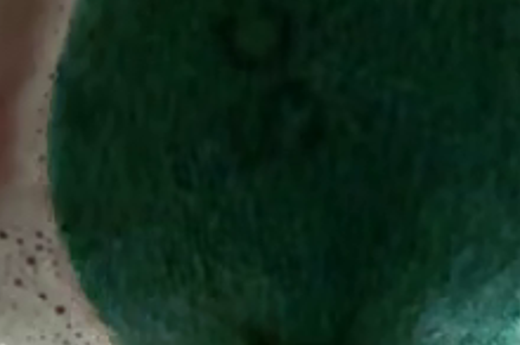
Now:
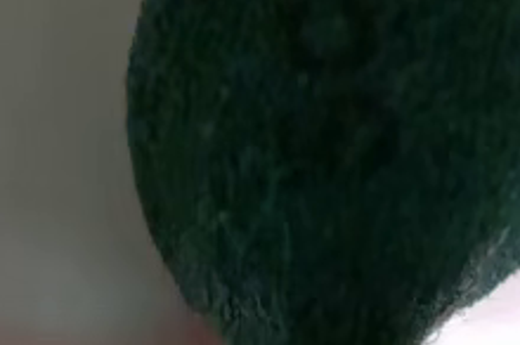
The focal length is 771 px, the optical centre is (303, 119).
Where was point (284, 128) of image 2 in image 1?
moved
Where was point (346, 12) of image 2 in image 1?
moved
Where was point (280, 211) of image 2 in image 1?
moved
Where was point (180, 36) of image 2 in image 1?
moved
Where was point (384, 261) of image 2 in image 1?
moved
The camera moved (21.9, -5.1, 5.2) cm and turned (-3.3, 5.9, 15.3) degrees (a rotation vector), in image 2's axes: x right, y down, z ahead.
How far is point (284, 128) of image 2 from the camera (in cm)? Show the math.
Match in image 1: it moved, so can't triangulate
Estimated depth ~ 7.5 cm
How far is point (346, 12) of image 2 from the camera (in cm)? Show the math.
Match in image 1: it moved, so can't triangulate
Estimated depth ~ 7.6 cm
